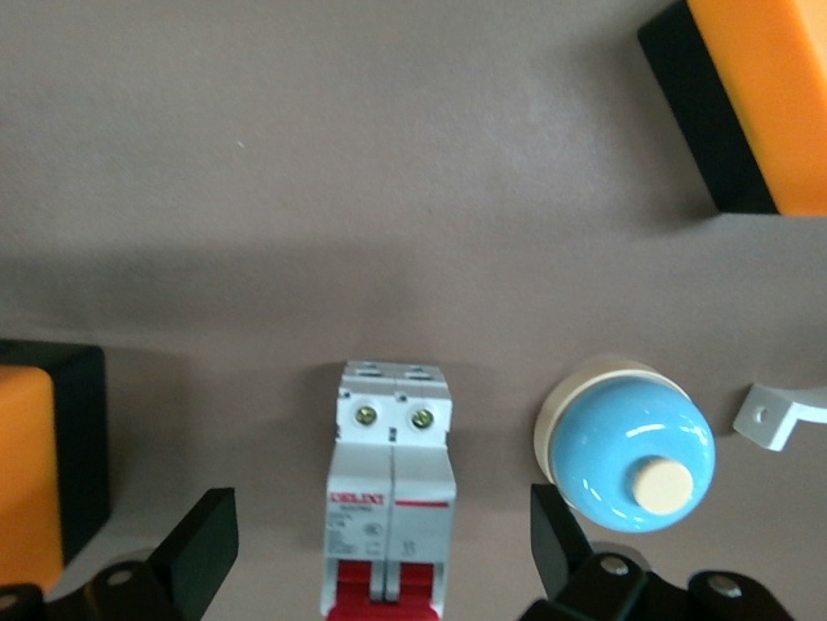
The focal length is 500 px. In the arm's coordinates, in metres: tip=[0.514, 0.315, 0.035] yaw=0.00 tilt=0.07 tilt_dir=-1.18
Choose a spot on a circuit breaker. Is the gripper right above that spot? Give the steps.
Circuit breaker: at (392, 480)
Where the gripper would land: (383, 494)
Error right in the image ≈ 0.003 m
Error up in the image ≈ 0.016 m
Image right, in the arm's axes = (cos(yaw), sin(yaw)) = (cos(0.00), sin(0.00)) = (1.000, 0.000)
Image up, in the arm's axes = (-sin(yaw), cos(yaw)) = (0.000, 1.000)
Move = error right · image right + error up · image up = 0.003 · (1.000, 0.000) + 0.016 · (0.000, 1.000) = (0.003, 0.016) m
New position = tip + move = (0.514, 0.315) + (0.003, 0.016) = (0.517, 0.331) m
Length of the move = √(0.003² + 0.016²) = 0.016 m
Lined up (within 0.02 m)? 0.016 < 0.02, so yes
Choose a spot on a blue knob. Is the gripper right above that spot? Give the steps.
Blue knob: at (629, 446)
Where the gripper would land: (383, 494)
Error right in the image ≈ 0.083 m
Error up in the image ≈ 0.012 m
Image right, in the arm's axes = (cos(yaw), sin(yaw)) = (cos(0.00), sin(0.00)) = (1.000, 0.000)
Image up, in the arm's axes = (-sin(yaw), cos(yaw)) = (0.000, 1.000)
Move = error right · image right + error up · image up = 0.083 · (1.000, 0.000) + 0.012 · (0.000, 1.000) = (0.083, 0.012) m
New position = tip + move = (0.514, 0.315) + (0.083, 0.012) = (0.597, 0.327) m
Length of the move = √(0.083² + 0.012²) = 0.084 m
Lined up (within 0.02 m)? 0.084 ≥ 0.02, so no
